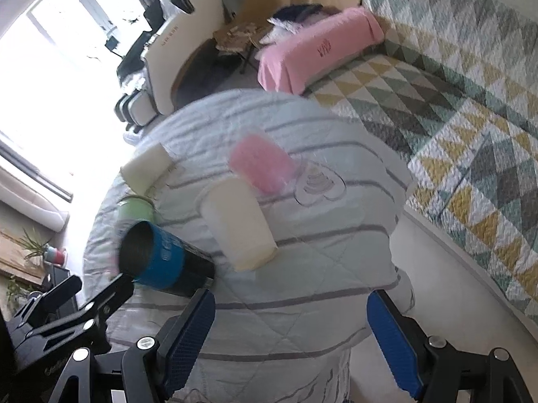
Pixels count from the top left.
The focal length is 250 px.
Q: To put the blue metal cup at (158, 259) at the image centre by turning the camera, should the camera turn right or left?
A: Left
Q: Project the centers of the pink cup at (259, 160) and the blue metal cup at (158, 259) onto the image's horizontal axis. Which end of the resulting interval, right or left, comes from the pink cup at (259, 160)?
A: Right
